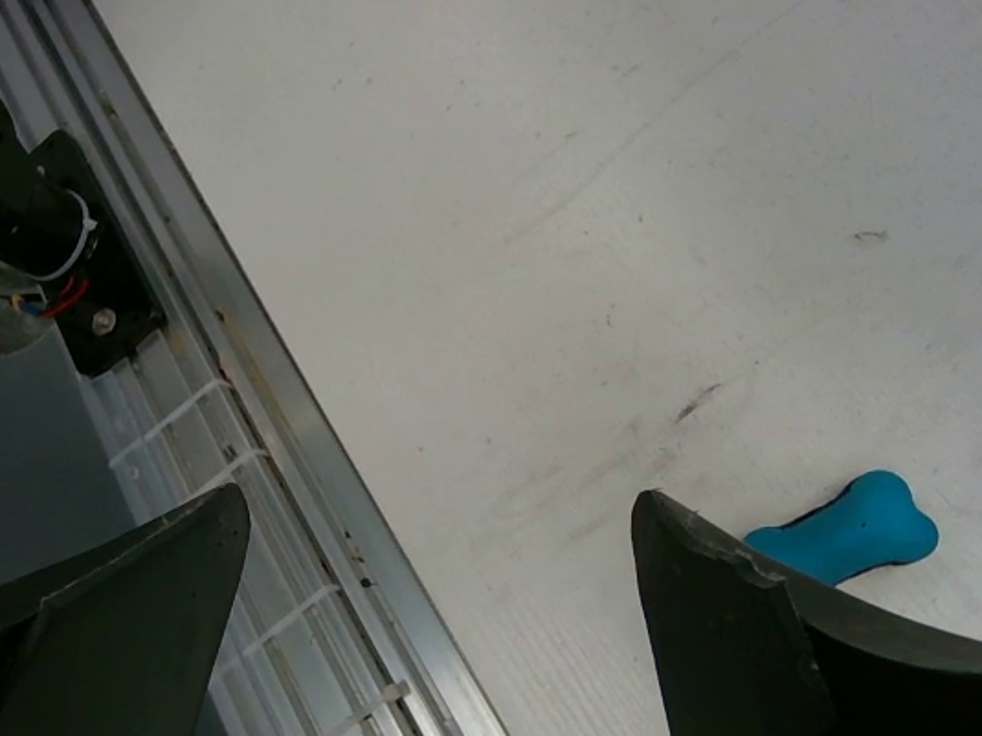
Give me the depth of the blue eraser. Report lengths in m. Roughly is fine.

0.29

The gripper must shift which way to line up with the blue eraser, left or right?

right

